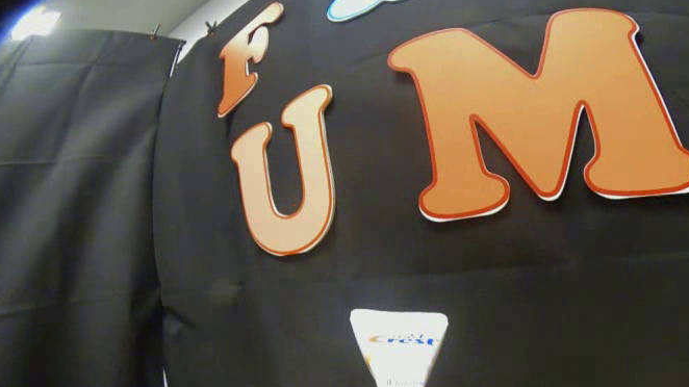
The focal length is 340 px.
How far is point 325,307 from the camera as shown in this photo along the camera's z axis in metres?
0.525

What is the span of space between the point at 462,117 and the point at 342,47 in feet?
0.929

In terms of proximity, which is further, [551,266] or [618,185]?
[551,266]

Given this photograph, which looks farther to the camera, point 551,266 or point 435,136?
point 435,136

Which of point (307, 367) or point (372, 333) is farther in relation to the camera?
point (307, 367)

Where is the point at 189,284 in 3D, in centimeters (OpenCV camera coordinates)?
(-37.6, 21.8, 70.7)

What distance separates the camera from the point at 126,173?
0.750 metres

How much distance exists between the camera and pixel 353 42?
0.532 metres

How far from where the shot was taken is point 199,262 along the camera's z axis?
2.337 ft

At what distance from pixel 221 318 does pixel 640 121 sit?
847 mm

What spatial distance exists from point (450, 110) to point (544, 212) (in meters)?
0.188

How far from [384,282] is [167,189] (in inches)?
24.99

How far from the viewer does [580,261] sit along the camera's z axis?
30.0cm

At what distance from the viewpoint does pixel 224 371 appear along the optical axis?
637 millimetres

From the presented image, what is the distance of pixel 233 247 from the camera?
2.265ft

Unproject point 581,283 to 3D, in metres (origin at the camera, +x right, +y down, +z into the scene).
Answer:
(0.268, 0.102, 0.295)

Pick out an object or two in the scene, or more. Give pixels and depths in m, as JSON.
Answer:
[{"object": "toothpaste", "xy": [398, 359], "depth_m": 0.131}]

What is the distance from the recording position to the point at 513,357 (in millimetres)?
331
